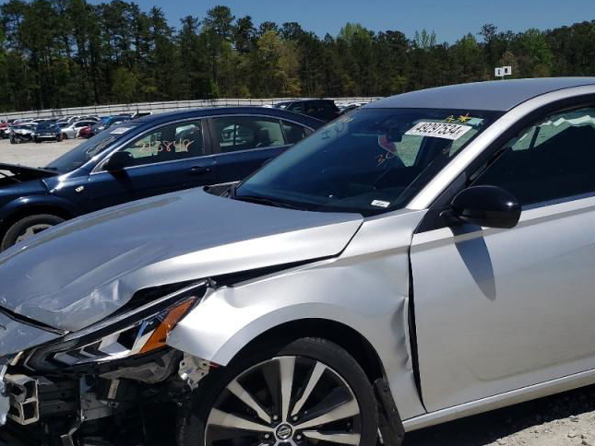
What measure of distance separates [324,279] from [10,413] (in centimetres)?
131

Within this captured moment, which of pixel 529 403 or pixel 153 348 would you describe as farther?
pixel 529 403

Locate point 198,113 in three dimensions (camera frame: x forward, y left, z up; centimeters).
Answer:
(995, 104, 116)

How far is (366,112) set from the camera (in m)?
5.10

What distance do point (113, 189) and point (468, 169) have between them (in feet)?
19.7

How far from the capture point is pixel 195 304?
141 inches

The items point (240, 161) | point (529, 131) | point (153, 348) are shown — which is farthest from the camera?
point (240, 161)

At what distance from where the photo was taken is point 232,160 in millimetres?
9763

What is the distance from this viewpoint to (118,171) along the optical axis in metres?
9.56

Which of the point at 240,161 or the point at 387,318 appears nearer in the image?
the point at 387,318

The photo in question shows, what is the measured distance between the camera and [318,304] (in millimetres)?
3653

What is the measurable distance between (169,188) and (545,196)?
19.7 ft

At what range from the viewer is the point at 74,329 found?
3.65m

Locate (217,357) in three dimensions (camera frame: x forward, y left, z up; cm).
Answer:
(345, 30, -51)

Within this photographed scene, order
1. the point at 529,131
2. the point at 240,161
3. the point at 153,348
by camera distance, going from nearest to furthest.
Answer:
the point at 153,348 → the point at 529,131 → the point at 240,161

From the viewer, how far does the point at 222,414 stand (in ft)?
11.6

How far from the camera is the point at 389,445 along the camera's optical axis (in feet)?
12.6

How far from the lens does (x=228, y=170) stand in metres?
9.71

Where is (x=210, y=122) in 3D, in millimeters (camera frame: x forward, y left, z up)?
(9969, 915, 1075)

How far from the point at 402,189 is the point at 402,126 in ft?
2.04

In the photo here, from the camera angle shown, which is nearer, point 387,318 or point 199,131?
point 387,318

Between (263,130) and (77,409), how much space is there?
685cm

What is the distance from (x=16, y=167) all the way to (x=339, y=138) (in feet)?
18.3
